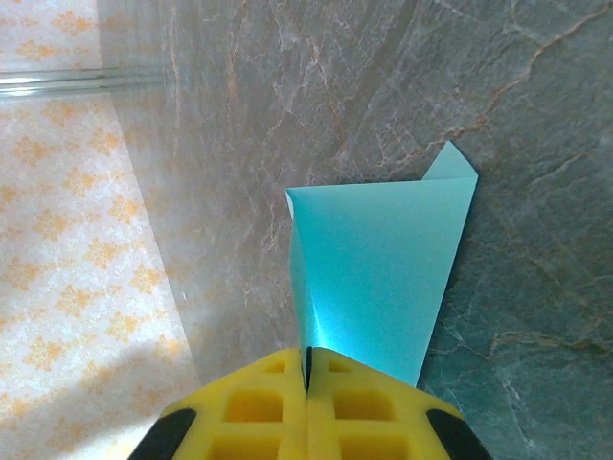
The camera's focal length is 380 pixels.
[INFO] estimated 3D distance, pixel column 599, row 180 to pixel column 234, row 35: 0.17 m
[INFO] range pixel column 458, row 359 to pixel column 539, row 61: 0.08 m
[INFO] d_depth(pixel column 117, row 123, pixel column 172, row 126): 0.40 m
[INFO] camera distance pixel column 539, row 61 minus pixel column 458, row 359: -0.04 m
